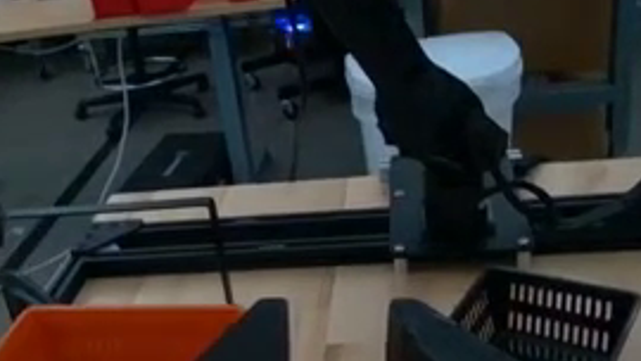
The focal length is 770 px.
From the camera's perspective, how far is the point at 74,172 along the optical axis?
3.240 metres

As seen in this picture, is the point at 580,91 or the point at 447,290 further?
the point at 580,91

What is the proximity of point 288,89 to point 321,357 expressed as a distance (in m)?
3.185

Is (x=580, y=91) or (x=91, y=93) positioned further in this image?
(x=91, y=93)

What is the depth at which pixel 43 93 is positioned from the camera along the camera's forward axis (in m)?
4.374

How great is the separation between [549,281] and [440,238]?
14.0 centimetres

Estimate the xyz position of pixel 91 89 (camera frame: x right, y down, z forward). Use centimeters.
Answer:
(-129.0, -51.2, 427.2)

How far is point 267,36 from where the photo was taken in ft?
13.865

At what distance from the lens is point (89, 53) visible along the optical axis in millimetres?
4527

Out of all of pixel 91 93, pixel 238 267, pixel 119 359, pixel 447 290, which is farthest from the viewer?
pixel 91 93

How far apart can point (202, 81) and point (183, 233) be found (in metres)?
3.165

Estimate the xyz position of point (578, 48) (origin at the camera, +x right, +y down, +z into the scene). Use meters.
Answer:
(0.778, -0.399, 2.389)

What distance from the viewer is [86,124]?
3770mm

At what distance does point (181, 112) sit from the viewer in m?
3.757

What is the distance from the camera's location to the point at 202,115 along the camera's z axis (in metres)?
3.662

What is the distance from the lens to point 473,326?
574 millimetres

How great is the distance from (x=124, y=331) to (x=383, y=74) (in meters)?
0.281

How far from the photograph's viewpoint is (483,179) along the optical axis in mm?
695

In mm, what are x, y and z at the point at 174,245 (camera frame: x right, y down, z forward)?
(-149, 67, 774)

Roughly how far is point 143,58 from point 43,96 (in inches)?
25.67

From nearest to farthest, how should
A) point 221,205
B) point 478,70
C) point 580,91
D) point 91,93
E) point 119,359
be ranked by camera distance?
point 119,359
point 221,205
point 478,70
point 580,91
point 91,93

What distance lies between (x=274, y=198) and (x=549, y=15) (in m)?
1.748

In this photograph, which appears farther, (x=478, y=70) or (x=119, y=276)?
(x=478, y=70)
